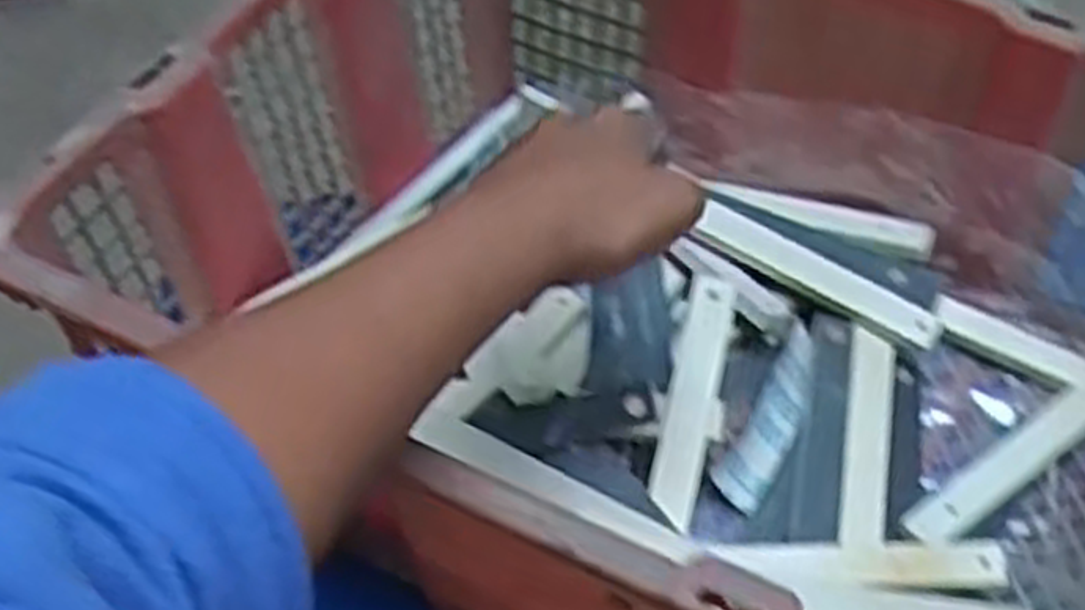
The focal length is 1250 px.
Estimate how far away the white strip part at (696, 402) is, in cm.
57.2
